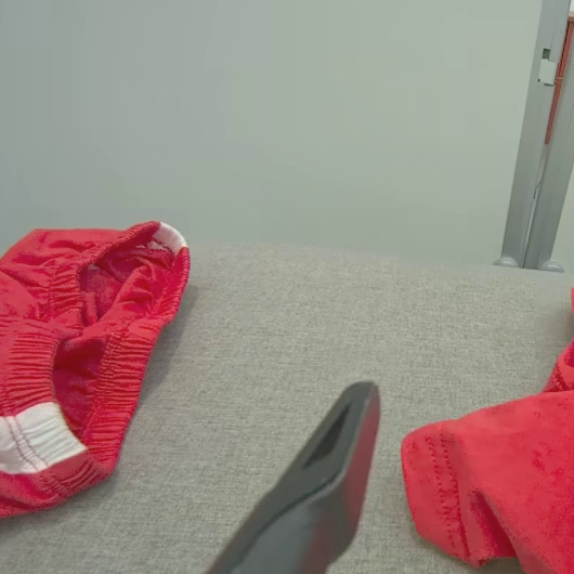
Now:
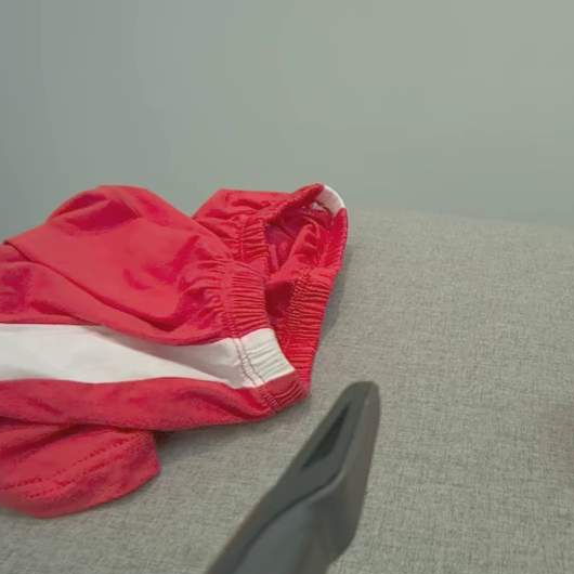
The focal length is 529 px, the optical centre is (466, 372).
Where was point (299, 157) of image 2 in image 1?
[173, 183]
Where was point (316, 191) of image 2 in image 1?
[152, 228]
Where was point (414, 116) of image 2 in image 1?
[297, 142]
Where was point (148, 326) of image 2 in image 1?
out of view
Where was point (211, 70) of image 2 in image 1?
[70, 91]
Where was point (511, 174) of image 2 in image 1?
[402, 203]
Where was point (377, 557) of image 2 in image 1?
out of view
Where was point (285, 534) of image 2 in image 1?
on the gripper
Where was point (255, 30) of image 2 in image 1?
[117, 49]
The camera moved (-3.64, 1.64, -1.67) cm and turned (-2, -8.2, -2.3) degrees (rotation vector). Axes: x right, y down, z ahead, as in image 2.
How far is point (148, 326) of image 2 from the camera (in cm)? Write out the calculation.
Match in image 1: out of view, so can't triangulate
Estimated depth ≈ 21.6 cm
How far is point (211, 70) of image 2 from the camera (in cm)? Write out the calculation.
Match in image 1: (70, 91)
Lens distortion: too large to triangulate
Estimated depth ≈ 65.6 cm
